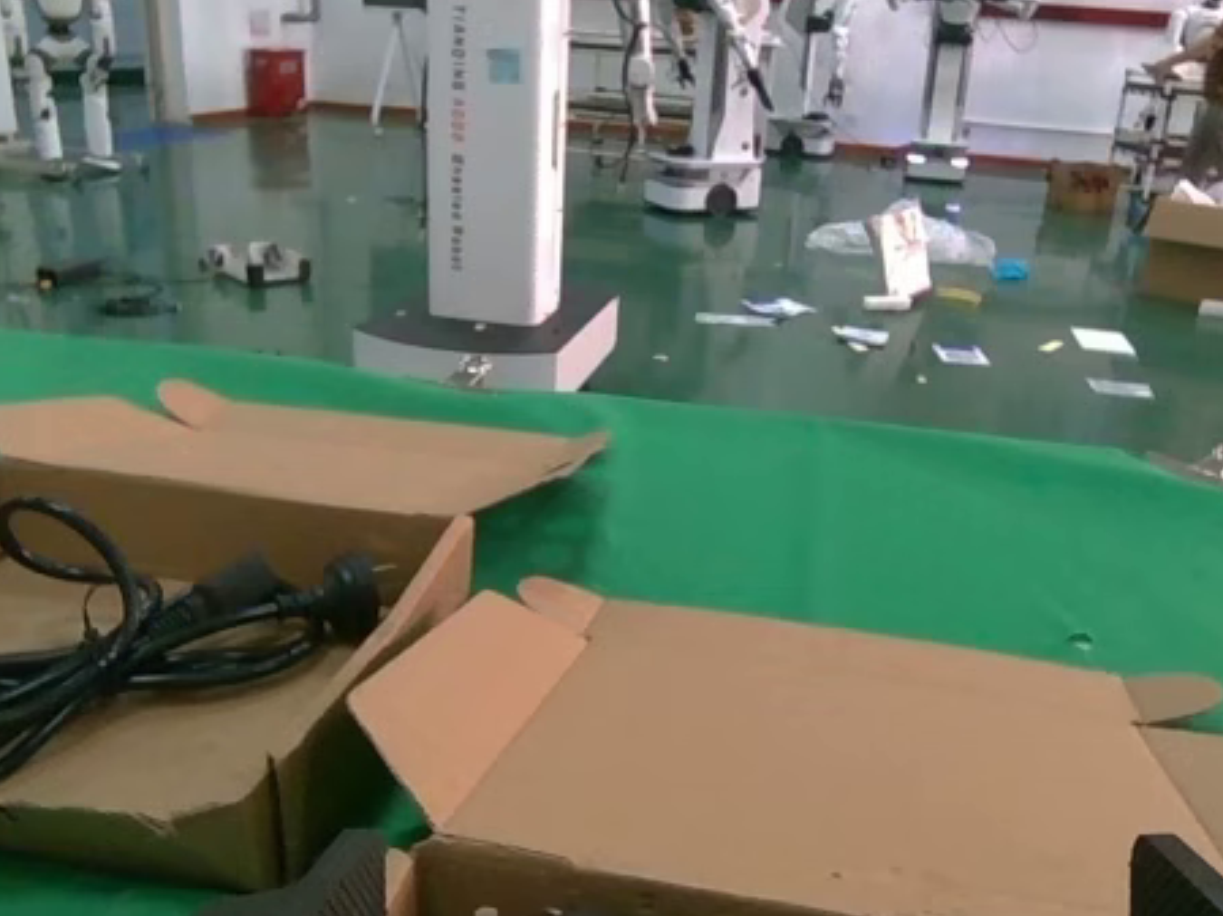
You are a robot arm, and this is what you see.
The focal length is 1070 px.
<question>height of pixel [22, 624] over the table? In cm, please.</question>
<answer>0.0 centimetres.</answer>
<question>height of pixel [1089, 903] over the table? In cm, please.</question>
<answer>4.3 centimetres.</answer>
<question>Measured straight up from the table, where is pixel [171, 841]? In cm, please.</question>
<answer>2.7 centimetres.</answer>
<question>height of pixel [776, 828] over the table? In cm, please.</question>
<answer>3.8 centimetres.</answer>
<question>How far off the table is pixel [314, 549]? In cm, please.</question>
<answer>2.2 centimetres.</answer>
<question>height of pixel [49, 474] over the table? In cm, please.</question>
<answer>4.4 centimetres.</answer>
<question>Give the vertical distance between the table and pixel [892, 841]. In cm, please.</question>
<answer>3.8 centimetres.</answer>
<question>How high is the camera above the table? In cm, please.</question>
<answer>26.1 centimetres.</answer>
